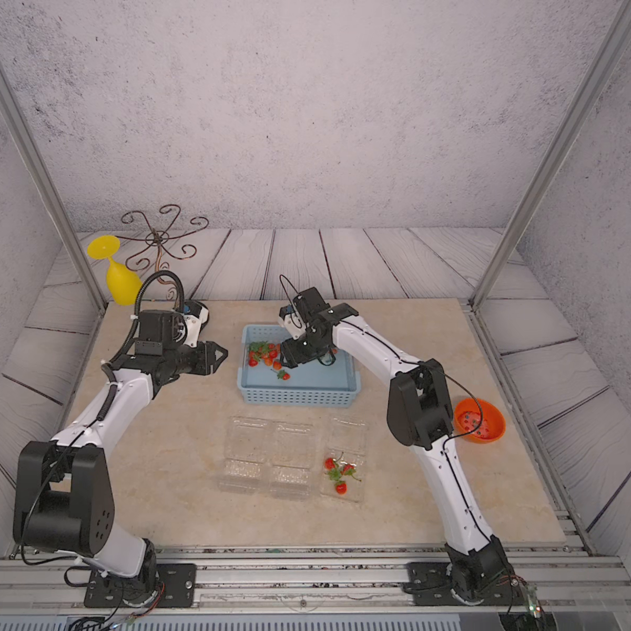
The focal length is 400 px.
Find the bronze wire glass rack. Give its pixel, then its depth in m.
(159, 239), 0.939 m
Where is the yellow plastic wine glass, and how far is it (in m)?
(120, 280), 0.954 m
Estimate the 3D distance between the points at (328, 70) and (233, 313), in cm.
67.3
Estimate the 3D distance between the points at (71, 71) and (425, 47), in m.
0.701
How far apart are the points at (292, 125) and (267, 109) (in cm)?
6.3
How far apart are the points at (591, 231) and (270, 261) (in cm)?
74.6
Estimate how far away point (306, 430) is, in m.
0.942
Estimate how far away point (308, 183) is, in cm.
98.7
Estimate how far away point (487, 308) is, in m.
1.224
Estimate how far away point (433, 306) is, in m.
1.236
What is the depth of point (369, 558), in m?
0.799
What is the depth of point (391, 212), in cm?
104.5
